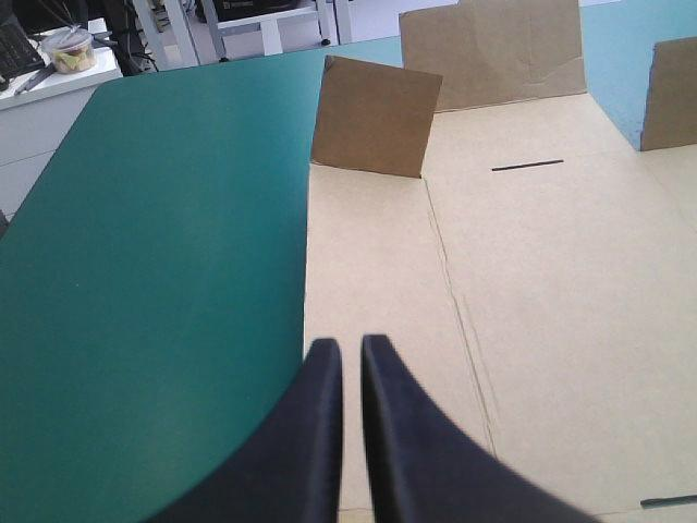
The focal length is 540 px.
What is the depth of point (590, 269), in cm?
35.7
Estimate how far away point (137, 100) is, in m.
0.658
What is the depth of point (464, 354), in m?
0.318
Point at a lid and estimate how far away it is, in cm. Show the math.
Pixel: (69, 38)
Edge pixels: (42, 47), (89, 33)
Apparent size = sqrt((89 - 42)^2 + (47 - 33)^2) = 49 px
Real size ≈ 10.8 cm
Depth = focal length * real size / apparent size = 540 * 10.8 / 49 = 119.0 cm
